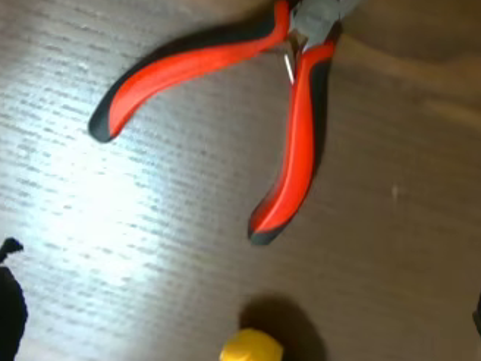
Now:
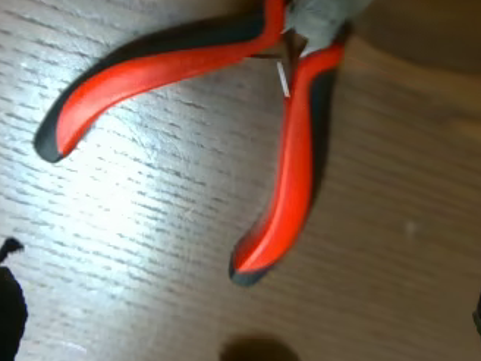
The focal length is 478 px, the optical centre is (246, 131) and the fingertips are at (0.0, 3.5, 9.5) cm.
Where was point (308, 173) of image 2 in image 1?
[310, 148]
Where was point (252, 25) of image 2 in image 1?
[263, 27]
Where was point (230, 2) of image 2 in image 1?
[245, 10]
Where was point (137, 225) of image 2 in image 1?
[168, 199]
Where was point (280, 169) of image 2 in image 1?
[288, 145]
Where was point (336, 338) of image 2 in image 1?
[338, 294]
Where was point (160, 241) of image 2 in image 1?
[188, 212]
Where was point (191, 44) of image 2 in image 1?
[215, 43]
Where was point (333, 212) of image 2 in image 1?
[331, 181]
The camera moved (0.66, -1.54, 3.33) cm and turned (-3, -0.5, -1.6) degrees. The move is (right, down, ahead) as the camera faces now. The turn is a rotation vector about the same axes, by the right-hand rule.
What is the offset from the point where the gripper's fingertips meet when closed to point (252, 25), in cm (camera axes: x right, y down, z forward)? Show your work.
In image 1: (263, 27)
Lens distortion: small
With the camera's turn undone = (263, 27) rotated by (3, 0.5, 1.6) degrees = (271, 1)
Disparity in y = 1 - 25 = -24 px
Pixels from centre = 1 - 131 = -130 px
Depth = (focal length * move down - pixels from centre * move ahead) / disparity = (478 * (-1.54) - (-130) * 3.33) / (-24) = (-736.12 - (-432.9)) / (-24) = -303.22 / (-24) = 12.6 cm
Right of the camera = (x - centre x) * depth / focal length = (252 - 246) * 12.6 / 478 = 0.2 cm
Down from the camera = (y - centre y) * depth / focal length = (25 - 131) * 12.6 / 478 = -2.8 cm
Offset = (right, down, depth) - fingertips = (0.2, -2.8, 12.6) - (0.0, 3.5, 9.5) = (0.2, -6.3, 3.1) cm
Between the fingers? no
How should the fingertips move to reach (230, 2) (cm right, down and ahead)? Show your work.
In image 1: (245, 10)
Lens distortion: small
With the camera's turn undone = (245, 10) rotated by (3, 0.5, 1.6) degrees = (253, -17)
Disparity in x = 253 - 230 = 23 px
Pixels from centre = 253 - 246 = 7 px
Depth = (focal length * move right - pixels from centre * move ahead) / disparity = (478 * 0.66 - 7 * 3.33) / 23 = (315.48 - 23.31) / 23 = 292.17 / 23 = 12.7 cm
Right of the camera = (x - centre x) * depth / focal length = (230 - 246) * 12.7 / 478 = -0.4 cm
Down from the camera = (y - centre y) * depth / focal length = (2 - 131) * 12.7 / 478 = -3.4 cm
Offset = (right, down, depth) - fingertips = (-0.4, -3.4, 12.7) - (0.0, 3.5, 9.5) = (-0.4, -6.9, 3.2) cm
Between the fingers? no
